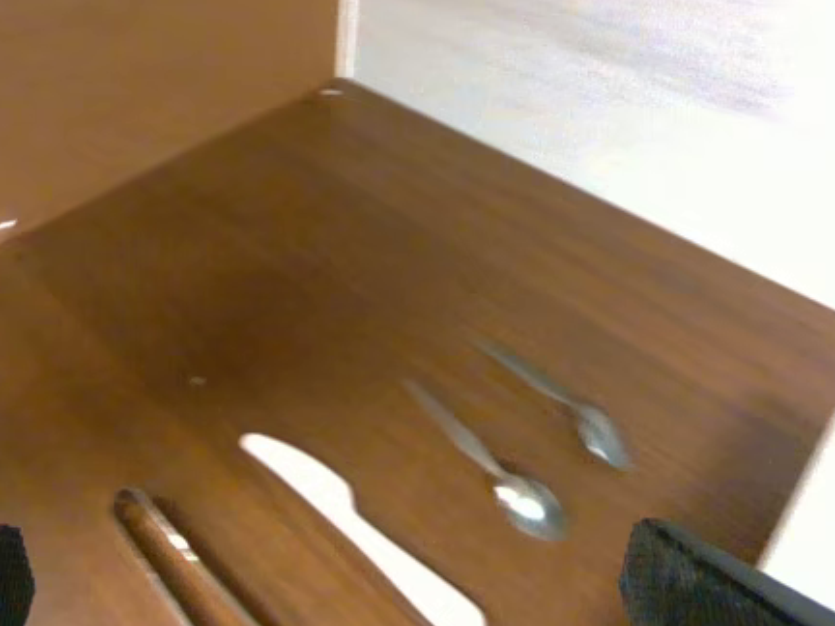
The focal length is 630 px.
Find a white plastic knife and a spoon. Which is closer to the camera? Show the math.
White plastic knife: pixel (453, 613), depth ≈ 33.0 cm
Spoon: pixel (530, 505), depth ≈ 37.1 cm
Depths: 33.0 < 37.1
Closer: white plastic knife
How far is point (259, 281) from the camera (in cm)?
49.9
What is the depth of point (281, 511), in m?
0.371
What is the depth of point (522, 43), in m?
0.547
